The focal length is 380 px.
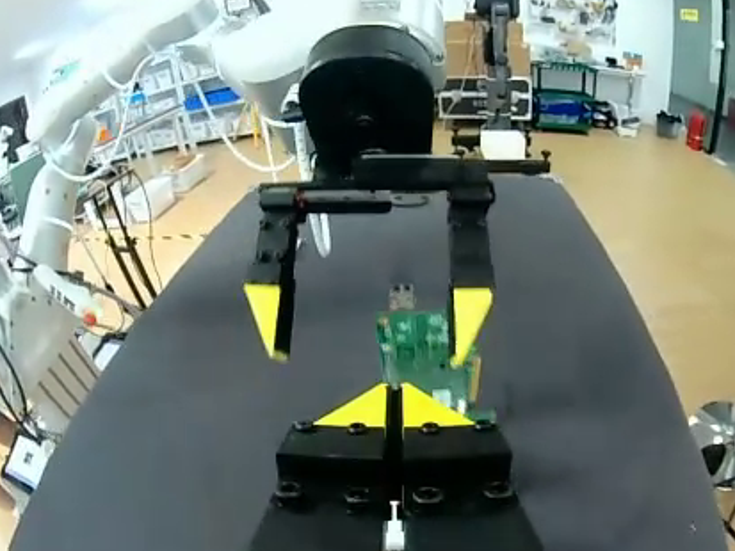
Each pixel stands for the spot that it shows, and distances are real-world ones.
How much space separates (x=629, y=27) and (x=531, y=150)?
7.493 feet

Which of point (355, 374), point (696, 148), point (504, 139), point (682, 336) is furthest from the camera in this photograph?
point (696, 148)

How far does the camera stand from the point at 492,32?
189.2 cm

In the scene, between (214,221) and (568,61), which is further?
(568,61)

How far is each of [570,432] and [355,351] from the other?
0.772 ft

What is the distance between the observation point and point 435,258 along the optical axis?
1.713ft

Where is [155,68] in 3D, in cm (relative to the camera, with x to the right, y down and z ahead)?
(-288.4, -263.1, 382.1)

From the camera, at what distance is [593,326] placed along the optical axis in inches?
14.59

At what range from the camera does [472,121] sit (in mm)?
3259

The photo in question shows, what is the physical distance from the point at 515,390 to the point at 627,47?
466.1 cm

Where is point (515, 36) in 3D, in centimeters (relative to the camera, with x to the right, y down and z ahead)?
(129.2, -217.6, 271.2)

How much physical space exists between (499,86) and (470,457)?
8.233ft

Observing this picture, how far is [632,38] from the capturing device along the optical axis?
2836 mm

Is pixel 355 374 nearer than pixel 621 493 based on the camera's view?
No

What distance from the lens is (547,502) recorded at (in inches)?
9.11

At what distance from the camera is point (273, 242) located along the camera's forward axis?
0.21 metres

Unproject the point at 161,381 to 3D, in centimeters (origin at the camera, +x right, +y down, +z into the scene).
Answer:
(-25.0, 12.9, 39.1)

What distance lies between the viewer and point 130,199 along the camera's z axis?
2.75m

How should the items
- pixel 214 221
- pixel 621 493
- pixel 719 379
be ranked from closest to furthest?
pixel 621 493 → pixel 719 379 → pixel 214 221

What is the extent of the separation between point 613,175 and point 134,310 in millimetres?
3060

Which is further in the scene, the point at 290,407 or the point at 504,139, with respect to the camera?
the point at 504,139

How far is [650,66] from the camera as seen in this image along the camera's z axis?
9.745ft

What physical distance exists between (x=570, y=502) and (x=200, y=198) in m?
3.31
